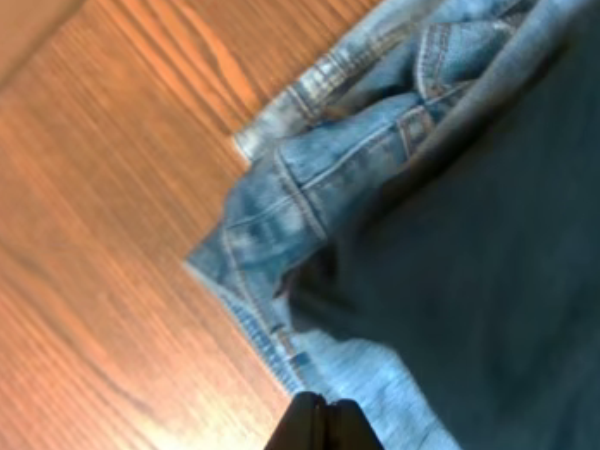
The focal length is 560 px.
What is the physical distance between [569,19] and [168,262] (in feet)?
0.737

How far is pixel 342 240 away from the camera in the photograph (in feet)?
0.626

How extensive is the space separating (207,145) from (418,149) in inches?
5.64

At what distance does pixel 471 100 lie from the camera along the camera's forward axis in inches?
7.40

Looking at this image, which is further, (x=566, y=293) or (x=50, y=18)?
(x=50, y=18)

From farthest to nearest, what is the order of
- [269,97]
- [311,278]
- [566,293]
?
[269,97], [311,278], [566,293]

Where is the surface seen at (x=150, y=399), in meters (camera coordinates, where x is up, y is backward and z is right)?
(-0.096, -0.314, -0.082)

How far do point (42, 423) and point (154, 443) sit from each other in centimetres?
6.9

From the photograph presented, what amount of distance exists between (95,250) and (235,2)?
0.512 ft

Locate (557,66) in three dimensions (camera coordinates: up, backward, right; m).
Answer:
(0.051, -0.175, 0.083)

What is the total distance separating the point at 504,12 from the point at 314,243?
0.375 feet

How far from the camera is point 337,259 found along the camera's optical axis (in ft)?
0.623

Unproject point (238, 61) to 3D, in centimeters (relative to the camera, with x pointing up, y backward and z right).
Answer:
(8.7, -29.9, -3.2)

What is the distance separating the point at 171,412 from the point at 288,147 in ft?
0.595

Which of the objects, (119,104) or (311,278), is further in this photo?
(119,104)

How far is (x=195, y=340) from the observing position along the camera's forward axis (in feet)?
1.008

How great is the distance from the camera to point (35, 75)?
1.056 ft

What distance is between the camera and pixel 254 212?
210 mm

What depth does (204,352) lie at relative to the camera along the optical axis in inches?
12.06

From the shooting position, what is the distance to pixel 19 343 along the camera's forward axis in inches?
13.02

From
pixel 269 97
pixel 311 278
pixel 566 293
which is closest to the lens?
pixel 566 293

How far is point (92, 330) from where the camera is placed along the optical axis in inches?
12.63
